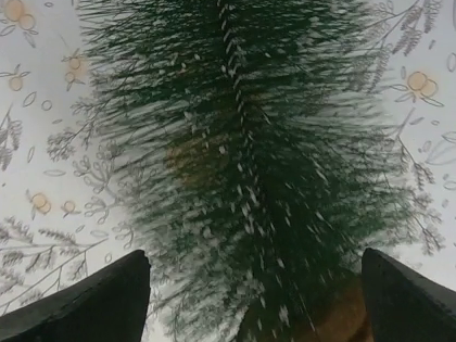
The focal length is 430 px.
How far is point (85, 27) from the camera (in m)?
0.250
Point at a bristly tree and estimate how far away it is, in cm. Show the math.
Pixel: (226, 46)
Edge pixels: (122, 158), (376, 104)
Size in the image = √((376 - 122)² + (158 - 104)²) = 260 px
Actual size ≈ 15.7 cm
Distance from the camera = focal length × actual size / size in the image = 430 × 15.7 / 260 = 26.0 cm
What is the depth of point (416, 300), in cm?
9.7
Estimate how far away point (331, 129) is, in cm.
25.3
